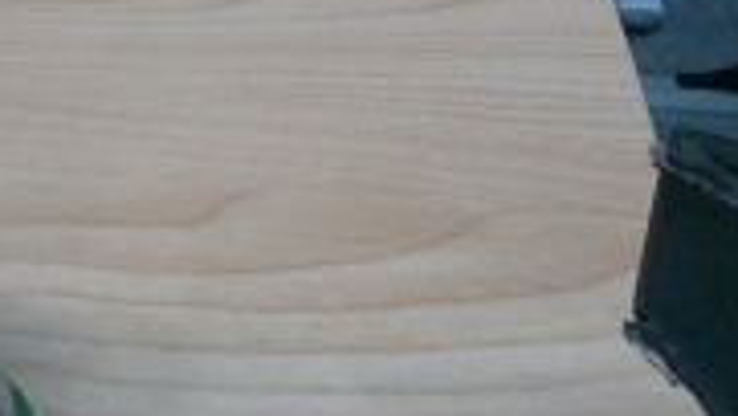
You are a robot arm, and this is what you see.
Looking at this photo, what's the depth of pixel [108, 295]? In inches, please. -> 6.9 in
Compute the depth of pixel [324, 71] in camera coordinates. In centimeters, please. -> 24.4 cm
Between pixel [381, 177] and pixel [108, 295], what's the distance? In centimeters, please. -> 6.9 cm
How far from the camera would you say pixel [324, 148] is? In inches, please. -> 8.6 in
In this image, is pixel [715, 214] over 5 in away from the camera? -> no
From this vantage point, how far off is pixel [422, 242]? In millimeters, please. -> 193 mm
